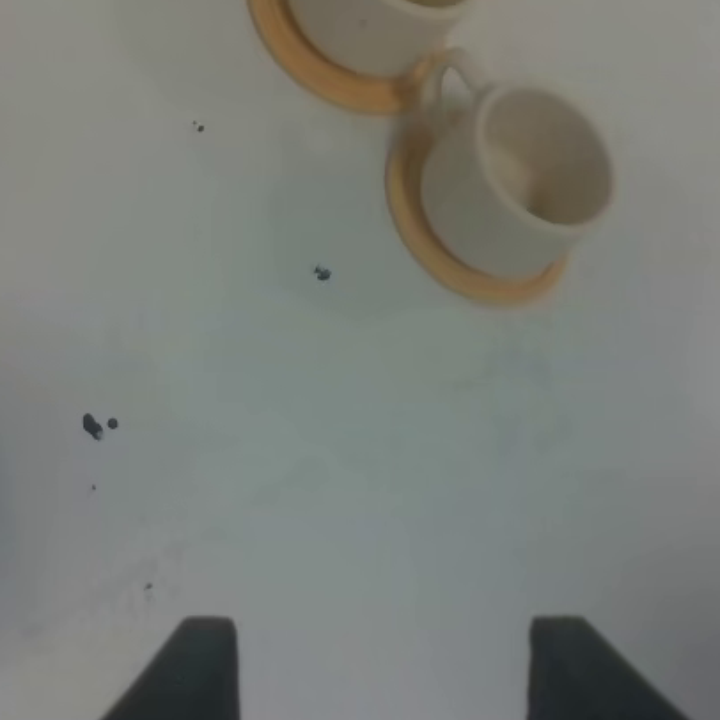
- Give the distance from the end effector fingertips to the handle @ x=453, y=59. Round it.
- 11 inches.
